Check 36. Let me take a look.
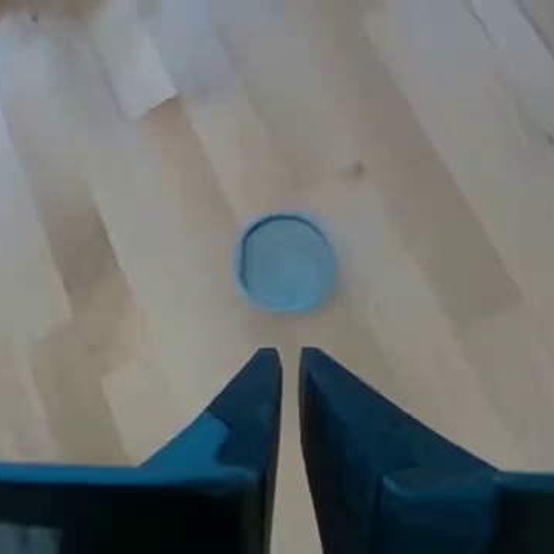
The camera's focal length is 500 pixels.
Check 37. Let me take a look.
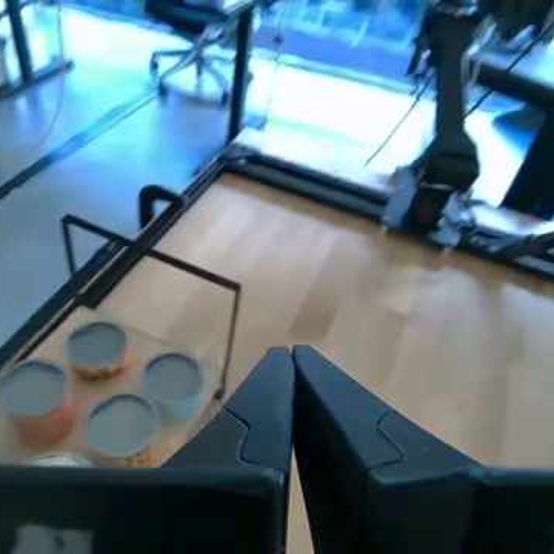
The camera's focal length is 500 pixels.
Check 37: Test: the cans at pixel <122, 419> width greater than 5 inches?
no
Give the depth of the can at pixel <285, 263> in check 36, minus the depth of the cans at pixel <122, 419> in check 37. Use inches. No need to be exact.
-4
